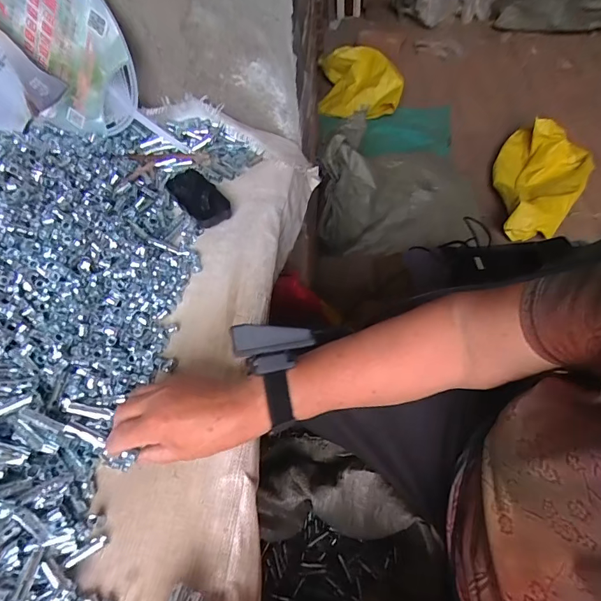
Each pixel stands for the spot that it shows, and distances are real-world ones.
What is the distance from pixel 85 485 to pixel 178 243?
0.296 metres

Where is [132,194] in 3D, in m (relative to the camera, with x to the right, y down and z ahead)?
(-0.227, -0.142, 0.554)

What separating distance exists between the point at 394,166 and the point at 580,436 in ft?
3.931

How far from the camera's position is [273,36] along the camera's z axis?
545 mm

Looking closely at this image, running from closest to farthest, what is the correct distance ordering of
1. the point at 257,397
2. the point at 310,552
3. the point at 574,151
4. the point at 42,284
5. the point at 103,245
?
the point at 257,397 → the point at 42,284 → the point at 103,245 → the point at 310,552 → the point at 574,151

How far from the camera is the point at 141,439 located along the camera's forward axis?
32.6 cm

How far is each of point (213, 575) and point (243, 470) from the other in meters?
0.083

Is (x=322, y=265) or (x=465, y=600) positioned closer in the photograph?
(x=465, y=600)

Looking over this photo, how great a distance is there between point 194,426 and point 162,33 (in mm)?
519

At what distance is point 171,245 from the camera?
0.531 metres

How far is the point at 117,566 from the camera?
1.120ft

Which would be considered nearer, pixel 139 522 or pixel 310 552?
pixel 139 522

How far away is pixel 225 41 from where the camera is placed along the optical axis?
553 millimetres

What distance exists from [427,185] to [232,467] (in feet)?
3.739

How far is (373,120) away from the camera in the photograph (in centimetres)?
161.9

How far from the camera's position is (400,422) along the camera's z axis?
0.428 metres

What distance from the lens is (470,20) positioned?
201.8 cm

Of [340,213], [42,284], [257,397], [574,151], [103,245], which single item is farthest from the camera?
[574,151]

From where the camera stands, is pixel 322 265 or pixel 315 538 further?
pixel 322 265

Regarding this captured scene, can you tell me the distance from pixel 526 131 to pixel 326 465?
1.380m

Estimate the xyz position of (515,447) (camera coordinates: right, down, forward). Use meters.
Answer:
(0.160, 0.110, 0.296)

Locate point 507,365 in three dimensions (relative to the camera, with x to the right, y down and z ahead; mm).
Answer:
(173, 54, 332)

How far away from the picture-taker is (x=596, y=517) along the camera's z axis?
0.782ft
